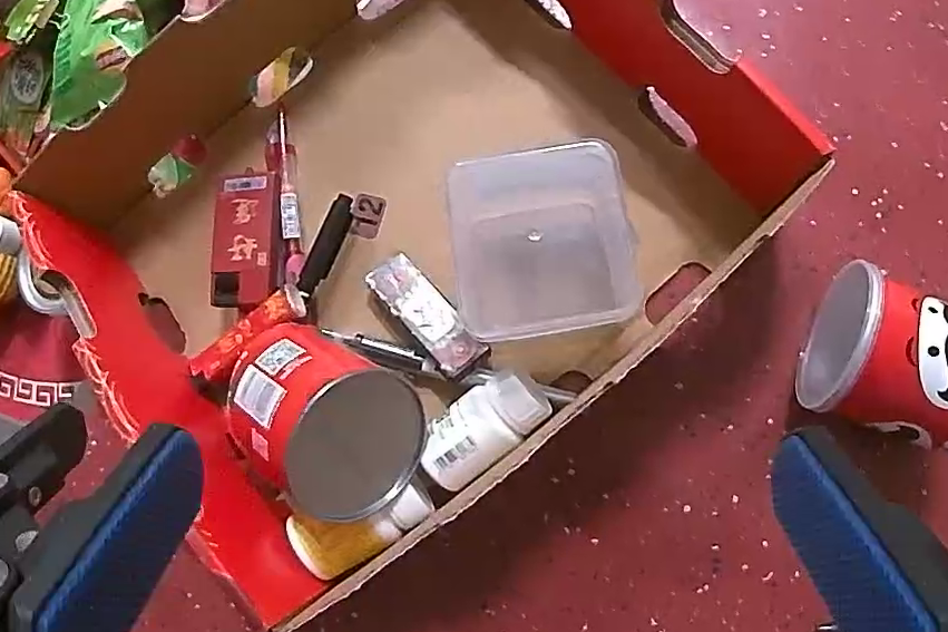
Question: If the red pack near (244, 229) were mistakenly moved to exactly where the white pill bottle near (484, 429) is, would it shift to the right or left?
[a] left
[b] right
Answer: b

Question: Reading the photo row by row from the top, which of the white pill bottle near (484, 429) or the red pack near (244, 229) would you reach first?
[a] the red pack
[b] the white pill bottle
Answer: a

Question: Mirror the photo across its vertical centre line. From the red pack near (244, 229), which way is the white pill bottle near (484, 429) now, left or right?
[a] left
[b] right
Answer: a

